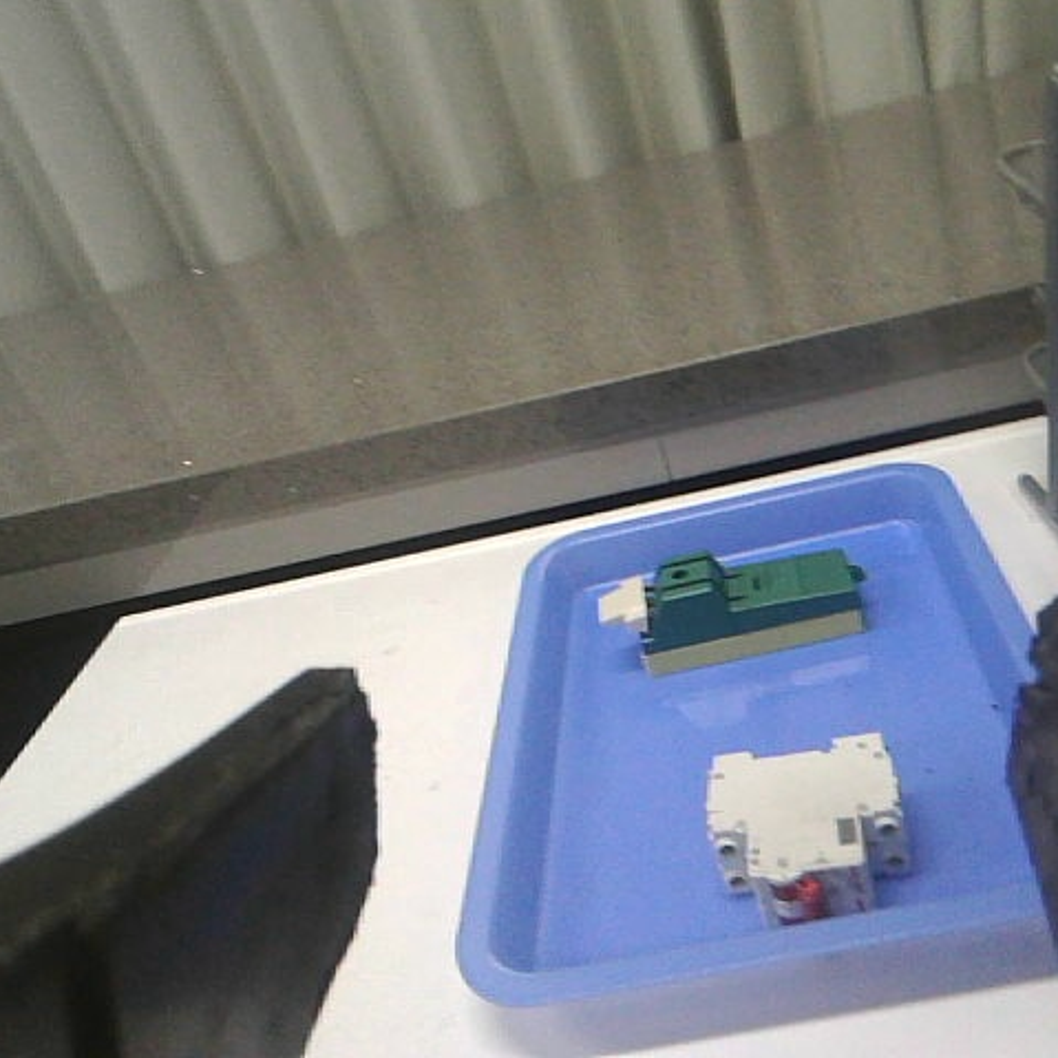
Operator: What would you say the width of the white block at x=811, y=822 is?
Robot: 7.4 cm
Operator: Looking at this photo, what's the depth of the green block at x=745, y=610?
Robot: 56.5 cm
Operator: Let me know the depth of the white block at x=811, y=822.
Robot: 42.0 cm
Operator: So how far away from us is the flat blue plastic tray at x=562, y=884 in this picture?
Robot: 47.0 cm
